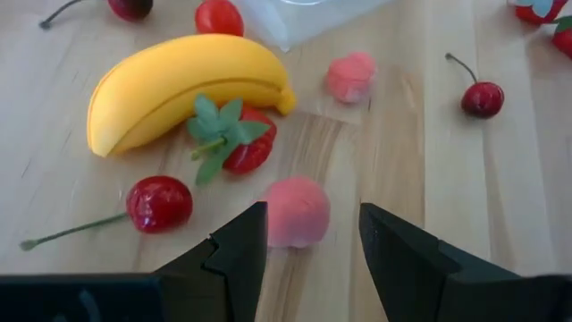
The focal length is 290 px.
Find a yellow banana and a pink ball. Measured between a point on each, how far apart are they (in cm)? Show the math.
Yellow banana: at (179, 76), depth ≈ 12.0 cm
Pink ball: at (297, 210), depth ≈ 13.4 cm
Offset in the image plane ≈ 7.6 cm
Depth offset = 13.4 - 12.0 = 1.4 cm
Straight-line distance = √(offset in the image plane² + depth offset²) = √(7.6² + 1.4²) = 7.7 cm
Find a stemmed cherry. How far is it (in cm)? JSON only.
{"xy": [160, 203], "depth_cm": 11.5}
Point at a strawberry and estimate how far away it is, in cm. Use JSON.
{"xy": [241, 142], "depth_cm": 12.0}
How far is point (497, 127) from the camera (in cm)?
19.6
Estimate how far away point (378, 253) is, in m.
0.089
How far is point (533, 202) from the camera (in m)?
0.185
